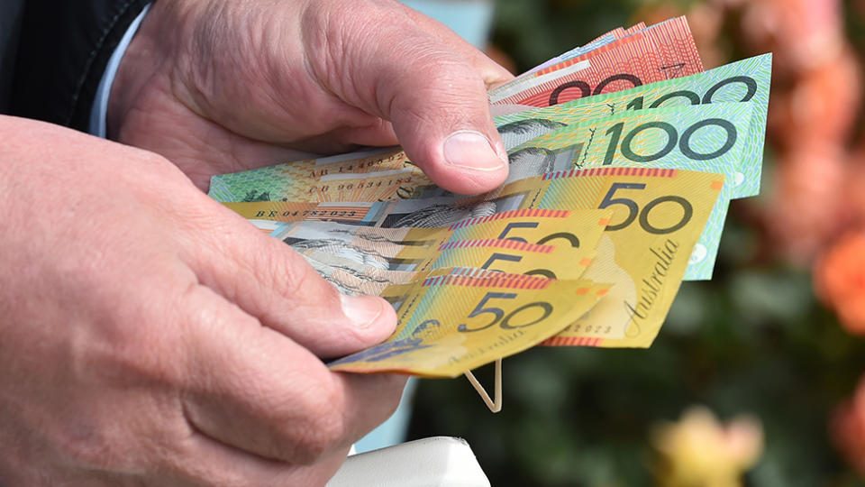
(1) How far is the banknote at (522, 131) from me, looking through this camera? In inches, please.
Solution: 14.5 in from the camera.
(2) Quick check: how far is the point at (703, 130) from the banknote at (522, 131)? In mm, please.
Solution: My estimate is 57 mm.
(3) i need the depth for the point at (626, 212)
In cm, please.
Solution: Approximately 31.6 cm.
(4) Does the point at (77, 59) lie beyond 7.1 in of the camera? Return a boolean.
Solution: True
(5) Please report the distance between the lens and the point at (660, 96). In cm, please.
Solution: I'd say 35.3 cm.
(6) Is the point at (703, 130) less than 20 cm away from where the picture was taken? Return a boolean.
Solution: False
